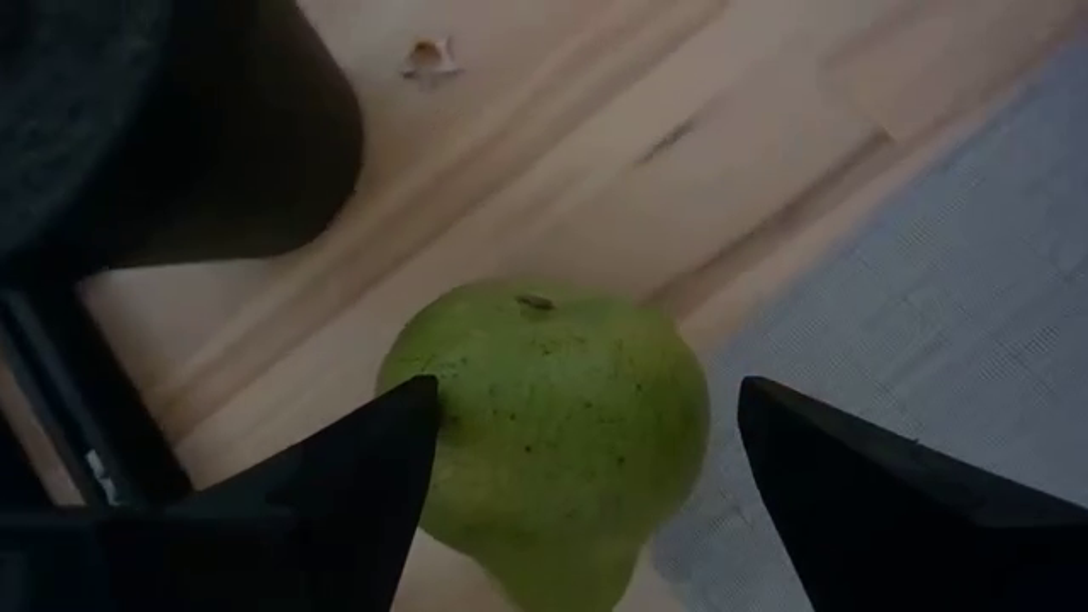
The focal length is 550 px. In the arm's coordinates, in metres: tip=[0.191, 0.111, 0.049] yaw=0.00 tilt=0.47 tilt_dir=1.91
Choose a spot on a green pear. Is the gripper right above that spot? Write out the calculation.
Green pear: pixel (553, 417)
Going straight down, the gripper lands at: (599, 406)
Gap right in the picture ≈ -0.008 m
Gap up in the picture ≈ -0.002 m
Picture right, in the arm's axes = (cos(yaw), sin(yaw)) = (cos(0.00), sin(0.00)) = (1.000, 0.000)
Picture up, in the arm's axes = (-sin(yaw), cos(yaw)) = (0.000, 1.000)
Move = gap right · picture right + gap up · picture up = -0.008 · (1.000, 0.000) + (-0.002) · (0.000, 1.000) = (-0.008, -0.002) m
Goal = tip + move = (0.191, 0.111) + (-0.008, -0.002) = (0.183, 0.109) m
Distance to move = √((-0.008)² + (-0.002)²) = 0.008 m
Lined up (within 0.02 m)? 0.008 < 0.02, so yes
